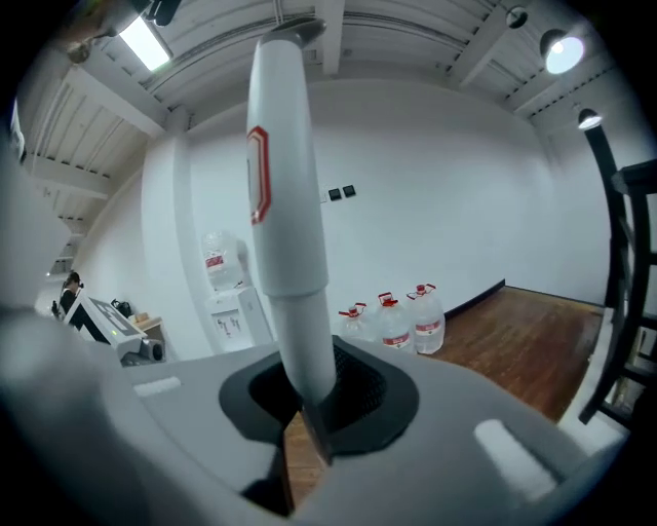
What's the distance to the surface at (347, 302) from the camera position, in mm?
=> 1208 mm, roughly.
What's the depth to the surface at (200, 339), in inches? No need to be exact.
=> About 39 in from the camera.
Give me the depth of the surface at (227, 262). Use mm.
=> It's 987 mm away.
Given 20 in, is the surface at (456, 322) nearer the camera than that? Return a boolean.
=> False
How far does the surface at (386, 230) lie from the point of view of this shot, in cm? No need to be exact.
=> It's 119 cm away.
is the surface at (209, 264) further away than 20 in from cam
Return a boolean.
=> True
